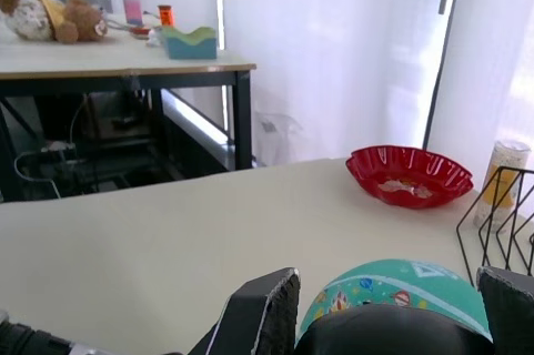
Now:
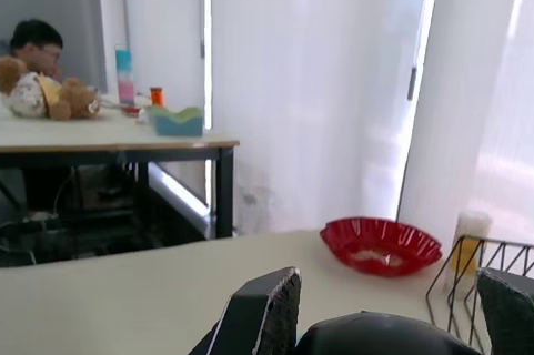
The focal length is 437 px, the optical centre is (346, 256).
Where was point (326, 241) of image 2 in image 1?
[353, 171]
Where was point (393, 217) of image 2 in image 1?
[420, 145]
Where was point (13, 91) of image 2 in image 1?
[16, 11]
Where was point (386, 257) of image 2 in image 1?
[414, 188]
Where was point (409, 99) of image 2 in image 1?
[440, 12]
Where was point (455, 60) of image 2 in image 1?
out of view
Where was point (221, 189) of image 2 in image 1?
[239, 116]
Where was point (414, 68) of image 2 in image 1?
out of view
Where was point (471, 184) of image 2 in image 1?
[506, 109]
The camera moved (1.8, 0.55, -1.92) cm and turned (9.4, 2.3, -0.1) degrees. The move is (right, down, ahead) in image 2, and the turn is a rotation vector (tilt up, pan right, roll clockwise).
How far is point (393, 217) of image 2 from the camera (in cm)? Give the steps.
Match in image 1: (420, 145)
Lens distortion: small
Without the rotation = (420, 145) rotated by (-9.4, -2.3, 0.1) degrees = (400, 219)
Disparity in x = 400 - 393 = 7 px, too small to triangulate
Estimated depth ≈ 116.5 cm
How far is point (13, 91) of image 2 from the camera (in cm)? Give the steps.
Match in image 1: (16, 11)
Lens distortion: too large to triangulate
Estimated depth ≈ 151.2 cm
